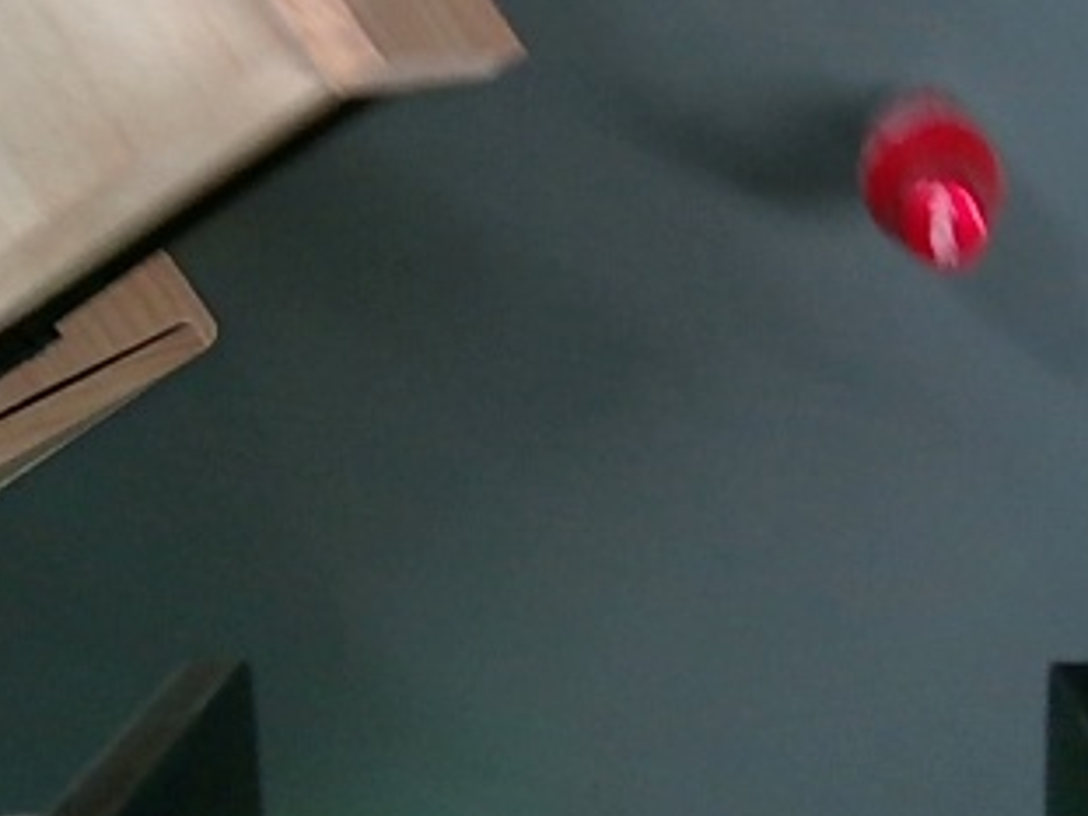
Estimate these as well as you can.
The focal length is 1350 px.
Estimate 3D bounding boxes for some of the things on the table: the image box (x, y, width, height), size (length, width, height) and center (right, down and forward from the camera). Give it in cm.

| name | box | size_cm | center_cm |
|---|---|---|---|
| red bottle | [861, 91, 143, 182] | [4.8, 4.2, 17.4] | [14.7, -9.7, 50.2] |

